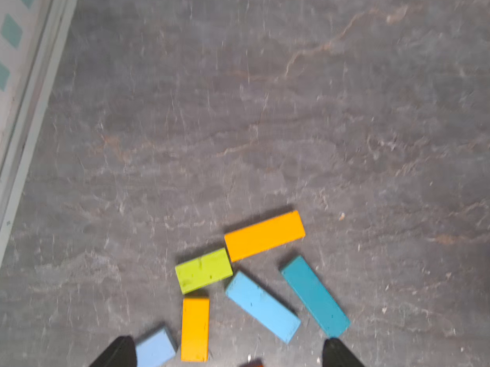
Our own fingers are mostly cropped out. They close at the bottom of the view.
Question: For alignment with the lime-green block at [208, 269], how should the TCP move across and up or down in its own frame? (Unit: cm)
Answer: Left: 2.0 cm, then down: 10.6 cm.

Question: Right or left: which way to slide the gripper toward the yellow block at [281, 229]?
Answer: Right.

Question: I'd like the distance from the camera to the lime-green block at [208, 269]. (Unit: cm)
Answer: ~29.5 cm.

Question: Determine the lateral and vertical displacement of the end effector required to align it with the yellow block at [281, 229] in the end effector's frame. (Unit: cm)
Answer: Right: 6.4 cm, then down: 7.2 cm.

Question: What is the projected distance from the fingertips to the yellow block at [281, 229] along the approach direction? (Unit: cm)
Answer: ~19.4 cm.

